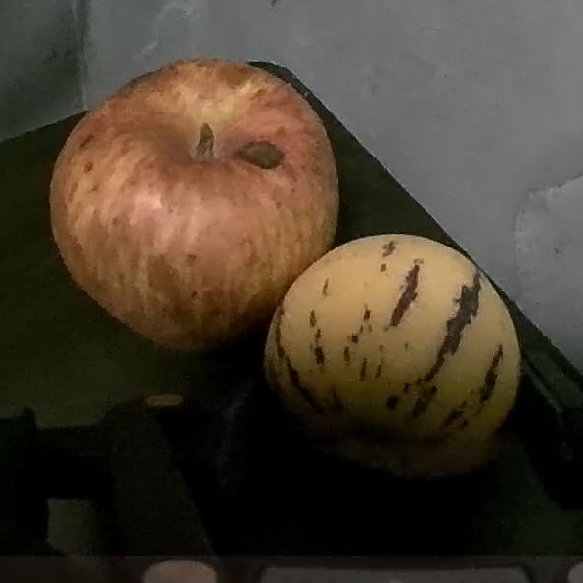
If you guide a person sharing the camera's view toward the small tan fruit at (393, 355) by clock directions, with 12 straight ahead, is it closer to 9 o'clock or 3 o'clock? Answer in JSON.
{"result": "3 o'clock"}

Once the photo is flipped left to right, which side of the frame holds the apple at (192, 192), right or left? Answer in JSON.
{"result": "right"}

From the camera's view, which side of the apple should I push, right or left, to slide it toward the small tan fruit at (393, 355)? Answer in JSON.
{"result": "left"}

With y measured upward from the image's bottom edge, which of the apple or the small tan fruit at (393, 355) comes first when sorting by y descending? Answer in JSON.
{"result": "the apple"}

